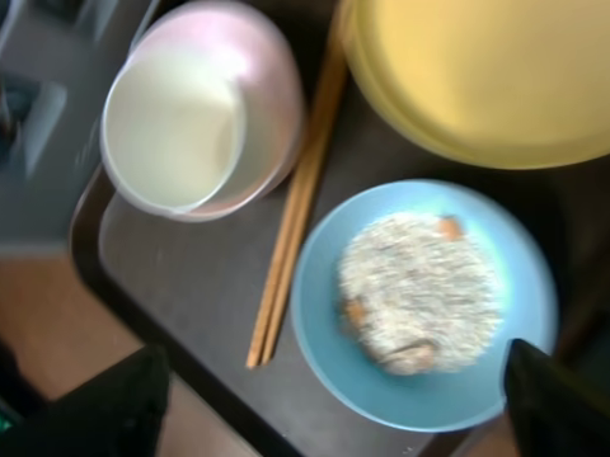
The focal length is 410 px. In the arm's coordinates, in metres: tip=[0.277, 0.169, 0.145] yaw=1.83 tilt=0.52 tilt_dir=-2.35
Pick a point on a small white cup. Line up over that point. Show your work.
Small white cup: pixel (174, 113)
Going straight down, the gripper lands at: (403, 290)
Gap right in the image ≈ -0.098 m
Gap up in the image ≈ 0.090 m
Image right, in the arm's axes = (cos(yaw), sin(yaw)) = (cos(1.83), sin(1.83)) = (-0.256, 0.967)
Image up, in the arm's axes = (-sin(yaw), cos(yaw)) = (-0.967, -0.256)
Move = gap right × image right + gap up × image up = -0.098 × (-0.256, 0.967) + 0.090 × (-0.967, -0.256) = (-0.062, -0.118) m
Goal = tip + move = (0.277, 0.169) + (-0.062, -0.118) = (0.215, 0.051) m
Length of the move = √((-0.062)² + (-0.118)²) = 0.133 m
Lined up before moving (within 0.02 m)? 0.133 ≥ 0.02, so no
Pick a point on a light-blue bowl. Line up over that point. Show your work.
Light-blue bowl: pixel (423, 401)
Going straight down, the gripper lands at: (403, 290)
Gap right in the image ≈ 0.013 m
Gap up in the image ≈ -0.060 m
Image right, in the arm's axes = (cos(yaw), sin(yaw)) = (cos(1.83), sin(1.83)) = (-0.256, 0.967)
Image up, in the arm's axes = (-sin(yaw), cos(yaw)) = (-0.967, -0.256)
Move = gap right × image right + gap up × image up = 0.013 × (-0.256, 0.967) + (-0.060) × (-0.967, -0.256) = (0.055, 0.028) m
Goal = tip + move = (0.277, 0.169) + (0.055, 0.028) = (0.332, 0.197) m
Length of the move = √(0.055² + 0.028²) = 0.062 m
Lined up before moving (within 0.02 m)? 0.062 ≥ 0.02, so no
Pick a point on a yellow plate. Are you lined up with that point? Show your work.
Yellow plate: pixel (516, 83)
Going straight down, the gripper lands at: (403, 290)
Gap right in the image ≈ 0.062 m
Gap up in the image ≈ 0.116 m
Image right, in the arm's axes = (cos(yaw), sin(yaw)) = (cos(1.83), sin(1.83)) = (-0.256, 0.967)
Image up, in the arm's axes = (-sin(yaw), cos(yaw)) = (-0.967, -0.256)
Move = gap right × image right + gap up × image up = 0.062 × (-0.256, 0.967) + 0.116 × (-0.967, -0.256) = (-0.128, 0.030) m
Goal = tip + move = (0.277, 0.169) + (-0.128, 0.030) = (0.149, 0.199) m
Length of the move = √((-0.128)² + 0.030²) = 0.131 m
Lined up (within 0.02 m)? 0.131 ≥ 0.02, so no
